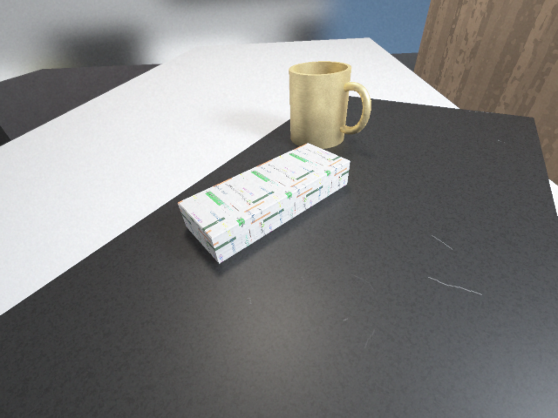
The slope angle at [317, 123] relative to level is 90 deg.
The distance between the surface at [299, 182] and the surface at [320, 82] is 5.5 inches.
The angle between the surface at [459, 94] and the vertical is 0 deg.
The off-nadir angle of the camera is 51 deg.
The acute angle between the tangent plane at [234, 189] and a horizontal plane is 0 deg.
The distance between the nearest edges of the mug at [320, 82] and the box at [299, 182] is 1.8 inches.
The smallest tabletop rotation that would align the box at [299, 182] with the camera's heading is 52 deg.
